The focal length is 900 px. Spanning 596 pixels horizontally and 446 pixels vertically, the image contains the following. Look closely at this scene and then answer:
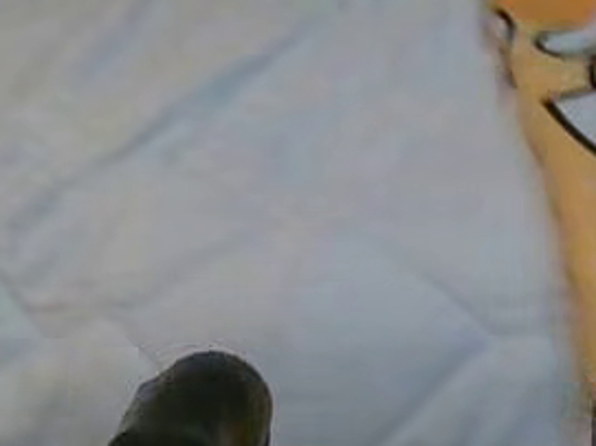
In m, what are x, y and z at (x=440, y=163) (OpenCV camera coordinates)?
(0.068, -0.027, 0.426)

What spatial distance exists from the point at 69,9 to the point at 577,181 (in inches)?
16.79

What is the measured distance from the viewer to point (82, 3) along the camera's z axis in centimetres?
68.1

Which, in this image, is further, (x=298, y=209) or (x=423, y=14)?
(x=423, y=14)

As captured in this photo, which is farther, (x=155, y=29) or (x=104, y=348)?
(x=155, y=29)

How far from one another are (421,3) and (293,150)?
0.21 m

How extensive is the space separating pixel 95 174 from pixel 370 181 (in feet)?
0.45

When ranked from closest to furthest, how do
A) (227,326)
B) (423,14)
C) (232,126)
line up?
(227,326), (232,126), (423,14)

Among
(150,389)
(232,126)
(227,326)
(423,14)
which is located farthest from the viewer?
(423,14)

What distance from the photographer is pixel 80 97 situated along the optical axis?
1.735 feet

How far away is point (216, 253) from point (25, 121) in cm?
17.9

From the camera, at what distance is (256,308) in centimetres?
36.2

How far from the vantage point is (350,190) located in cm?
41.6

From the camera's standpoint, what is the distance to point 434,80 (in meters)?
0.50

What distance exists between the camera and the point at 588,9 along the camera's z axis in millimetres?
551

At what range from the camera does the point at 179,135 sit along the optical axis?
0.48 meters

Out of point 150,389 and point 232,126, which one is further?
point 232,126

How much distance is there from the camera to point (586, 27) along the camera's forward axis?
522 millimetres

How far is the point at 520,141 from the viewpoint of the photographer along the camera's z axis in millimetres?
432

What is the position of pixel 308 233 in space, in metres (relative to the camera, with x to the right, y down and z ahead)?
(0.005, 0.006, 0.393)

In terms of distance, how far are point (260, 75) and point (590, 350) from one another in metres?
0.28

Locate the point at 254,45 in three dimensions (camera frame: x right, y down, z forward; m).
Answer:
(-0.027, -0.111, 0.576)

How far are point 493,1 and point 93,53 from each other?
0.26m
